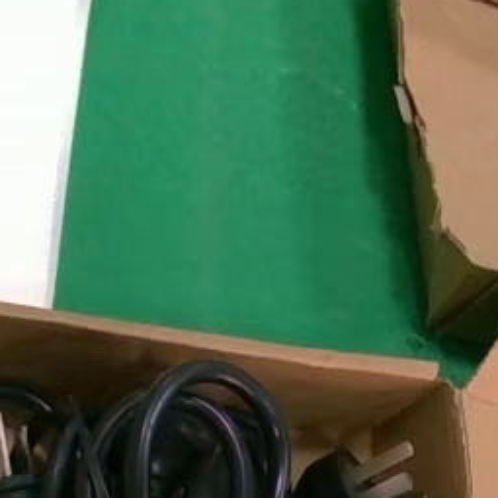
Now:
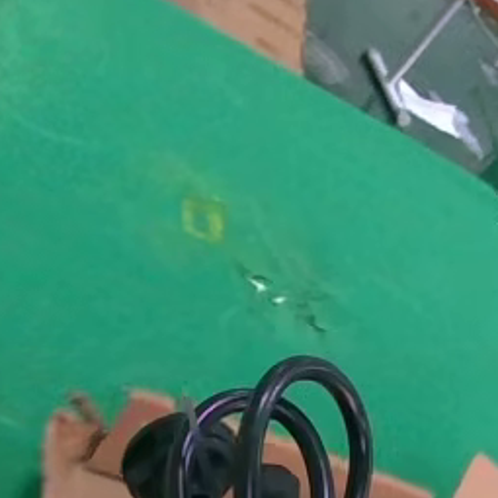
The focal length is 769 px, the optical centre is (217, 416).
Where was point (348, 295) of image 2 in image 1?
out of view
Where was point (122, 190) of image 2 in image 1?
out of view
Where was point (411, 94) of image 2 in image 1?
out of view
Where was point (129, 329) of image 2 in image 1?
out of view
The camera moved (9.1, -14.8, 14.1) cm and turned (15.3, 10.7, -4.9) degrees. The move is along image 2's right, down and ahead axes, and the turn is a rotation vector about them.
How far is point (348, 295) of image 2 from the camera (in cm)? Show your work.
Match in image 1: out of view, so can't triangulate
Estimated depth ≈ 57.3 cm
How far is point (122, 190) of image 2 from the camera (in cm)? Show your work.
Match in image 1: out of view, so can't triangulate
Estimated depth ≈ 50.1 cm
